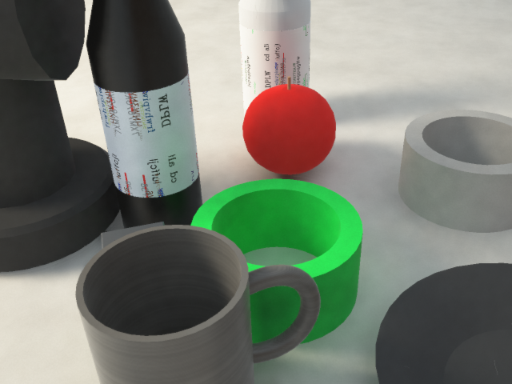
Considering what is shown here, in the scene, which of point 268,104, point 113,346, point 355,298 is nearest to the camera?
point 113,346

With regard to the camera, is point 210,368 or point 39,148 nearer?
point 210,368

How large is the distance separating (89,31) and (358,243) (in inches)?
7.85

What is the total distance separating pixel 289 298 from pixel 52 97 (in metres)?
0.211

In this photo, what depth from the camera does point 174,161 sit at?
1.178 ft

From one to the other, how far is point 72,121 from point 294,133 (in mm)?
264

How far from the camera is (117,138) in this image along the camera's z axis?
0.348m

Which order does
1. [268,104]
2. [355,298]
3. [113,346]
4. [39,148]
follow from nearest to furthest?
[113,346] < [355,298] < [39,148] < [268,104]

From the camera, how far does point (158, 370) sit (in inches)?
8.45

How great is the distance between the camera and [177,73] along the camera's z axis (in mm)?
335

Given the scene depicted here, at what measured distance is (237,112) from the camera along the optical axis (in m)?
0.569

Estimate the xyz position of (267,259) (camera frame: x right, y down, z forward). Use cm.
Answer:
(0.8, 4.6, 37.2)

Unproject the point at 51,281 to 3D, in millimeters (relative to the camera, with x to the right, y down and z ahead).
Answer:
(-134, 58, 361)

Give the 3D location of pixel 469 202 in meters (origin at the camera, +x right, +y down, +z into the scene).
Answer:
(0.146, 0.007, 0.377)

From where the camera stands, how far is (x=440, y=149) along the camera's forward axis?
0.450 meters

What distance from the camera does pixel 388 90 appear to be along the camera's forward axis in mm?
604

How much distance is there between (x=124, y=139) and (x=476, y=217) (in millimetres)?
244

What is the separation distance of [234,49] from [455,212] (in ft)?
1.438

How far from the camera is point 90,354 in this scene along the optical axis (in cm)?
30.9

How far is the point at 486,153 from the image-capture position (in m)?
0.445

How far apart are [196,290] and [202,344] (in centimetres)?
7.3

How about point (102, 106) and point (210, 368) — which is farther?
point (102, 106)

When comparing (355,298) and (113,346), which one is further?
(355,298)
